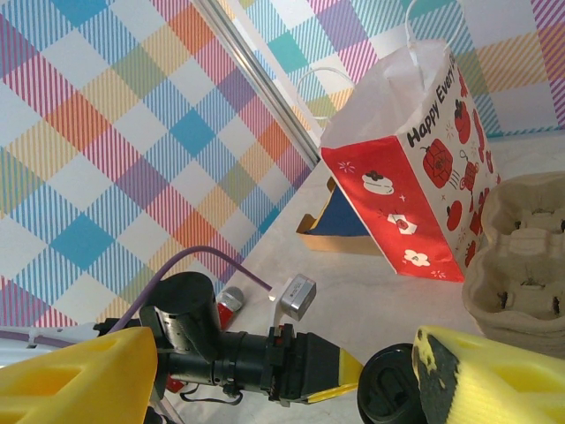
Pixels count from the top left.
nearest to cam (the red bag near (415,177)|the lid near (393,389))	lid
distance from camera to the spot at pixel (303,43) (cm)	78.9
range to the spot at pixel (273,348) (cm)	33.1
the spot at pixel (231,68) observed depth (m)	0.904
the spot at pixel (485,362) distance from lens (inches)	2.7
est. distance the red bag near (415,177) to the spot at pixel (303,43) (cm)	54.7
